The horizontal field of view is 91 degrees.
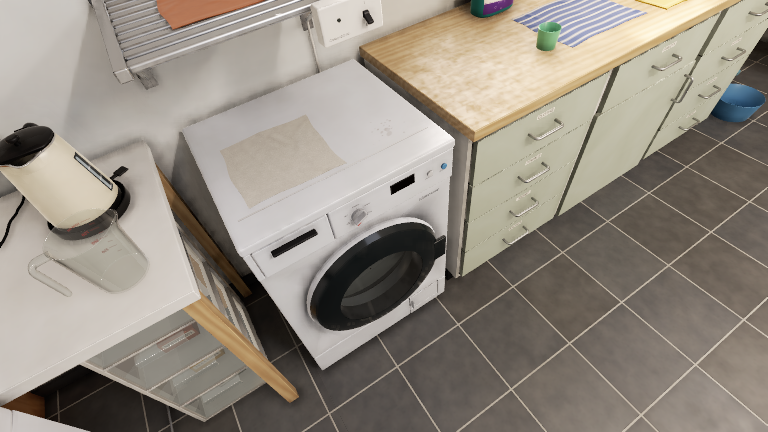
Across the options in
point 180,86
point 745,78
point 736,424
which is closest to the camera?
point 180,86

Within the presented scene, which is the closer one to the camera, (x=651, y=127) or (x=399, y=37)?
(x=399, y=37)

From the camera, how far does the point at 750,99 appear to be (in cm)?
216.8

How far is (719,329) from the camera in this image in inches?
57.04

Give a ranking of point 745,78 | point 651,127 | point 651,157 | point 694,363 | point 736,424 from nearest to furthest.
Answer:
point 736,424 < point 694,363 < point 651,127 < point 651,157 < point 745,78

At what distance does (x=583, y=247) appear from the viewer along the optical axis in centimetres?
173.1

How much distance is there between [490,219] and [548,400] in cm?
67.3

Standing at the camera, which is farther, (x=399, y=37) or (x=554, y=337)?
(x=554, y=337)

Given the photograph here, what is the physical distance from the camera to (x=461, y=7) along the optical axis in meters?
1.421

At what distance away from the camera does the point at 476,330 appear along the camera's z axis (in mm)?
1538

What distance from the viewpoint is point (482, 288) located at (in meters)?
1.652

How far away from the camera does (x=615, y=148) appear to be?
159.0cm

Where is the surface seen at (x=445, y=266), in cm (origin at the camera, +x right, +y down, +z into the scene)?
(26.3, 21.6, 162.9)

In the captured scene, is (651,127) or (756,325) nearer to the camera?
(756,325)

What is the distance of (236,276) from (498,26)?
1398 millimetres

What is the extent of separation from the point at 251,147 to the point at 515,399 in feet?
4.036

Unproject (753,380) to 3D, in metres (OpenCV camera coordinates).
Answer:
(1.289, 0.574, 1.330)

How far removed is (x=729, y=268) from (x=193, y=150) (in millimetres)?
2091

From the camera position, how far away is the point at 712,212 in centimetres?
178.2

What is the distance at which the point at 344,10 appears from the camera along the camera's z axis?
29.00 inches

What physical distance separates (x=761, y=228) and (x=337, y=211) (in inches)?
77.23

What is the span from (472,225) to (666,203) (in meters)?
1.178

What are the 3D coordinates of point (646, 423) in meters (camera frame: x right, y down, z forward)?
(0.882, 0.697, 1.281)
